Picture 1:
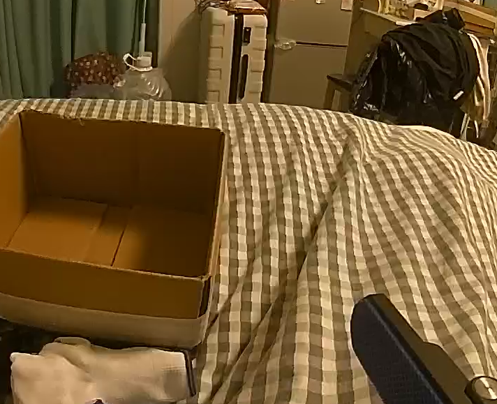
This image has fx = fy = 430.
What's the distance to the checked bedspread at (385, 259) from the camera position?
About 37.0 centimeters.
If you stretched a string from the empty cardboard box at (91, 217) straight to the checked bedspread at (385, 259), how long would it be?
I'd say 30.4 centimeters.
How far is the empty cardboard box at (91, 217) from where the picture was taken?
Its depth is about 44.6 centimeters.
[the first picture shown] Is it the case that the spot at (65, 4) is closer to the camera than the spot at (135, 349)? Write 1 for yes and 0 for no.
0
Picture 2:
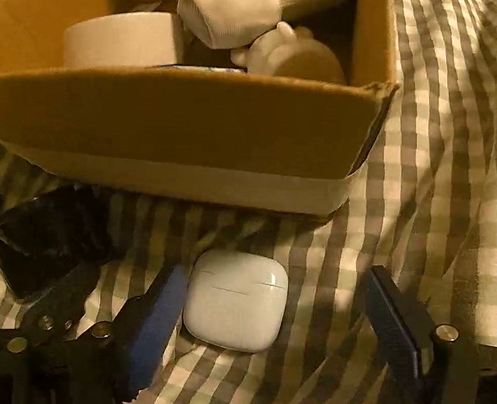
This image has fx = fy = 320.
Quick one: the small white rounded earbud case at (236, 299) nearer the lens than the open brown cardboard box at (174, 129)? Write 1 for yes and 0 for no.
0
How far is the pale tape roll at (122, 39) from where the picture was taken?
It's about 13.6 centimeters away.
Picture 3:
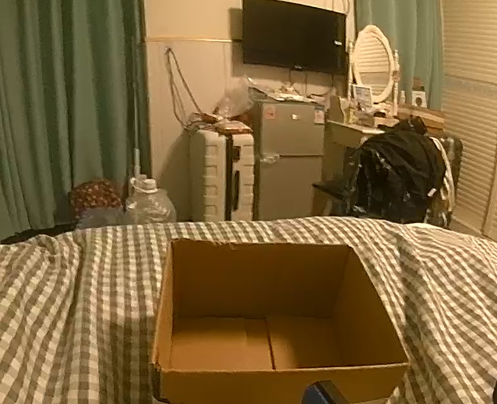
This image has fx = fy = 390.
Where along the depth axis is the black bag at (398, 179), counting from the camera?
Its depth is about 153.7 centimeters.
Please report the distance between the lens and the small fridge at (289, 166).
Estimated at 223.8 centimeters.
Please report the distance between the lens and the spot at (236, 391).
I'd say 27.6 centimeters.
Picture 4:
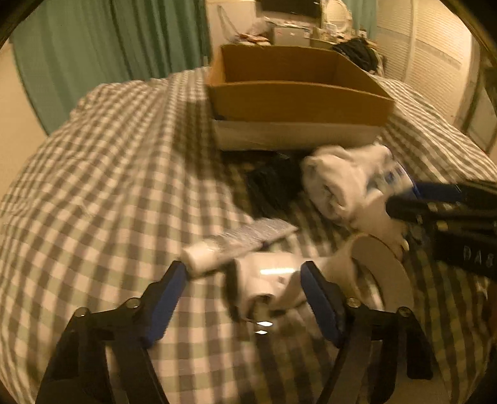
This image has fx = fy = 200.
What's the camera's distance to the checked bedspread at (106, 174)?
The camera is 15.4 centimeters from the checked bedspread at (106, 174).
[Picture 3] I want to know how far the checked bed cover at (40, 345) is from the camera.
Maybe 34.2 centimeters.
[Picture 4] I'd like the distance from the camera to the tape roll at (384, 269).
Looks like 13.7 centimeters.
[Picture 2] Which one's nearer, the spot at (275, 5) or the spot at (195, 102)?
The spot at (195, 102) is closer.
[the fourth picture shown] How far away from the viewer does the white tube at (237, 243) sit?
I'd estimate 13.8 centimeters.
